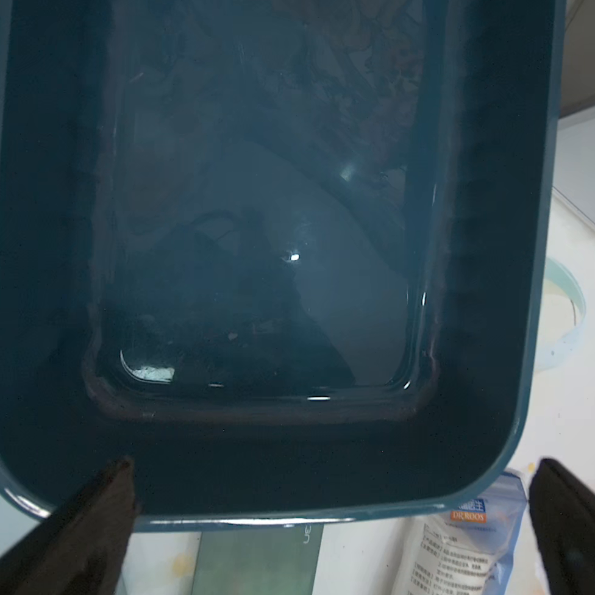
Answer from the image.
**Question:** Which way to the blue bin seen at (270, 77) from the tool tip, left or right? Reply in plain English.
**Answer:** In the photo, the blue bin is found to the left of the gripper.

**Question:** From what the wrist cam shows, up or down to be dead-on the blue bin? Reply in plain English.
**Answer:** Going by the hand-eye camera, the hand must shift toward the blue bin up.

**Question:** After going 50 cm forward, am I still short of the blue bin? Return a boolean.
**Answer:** False

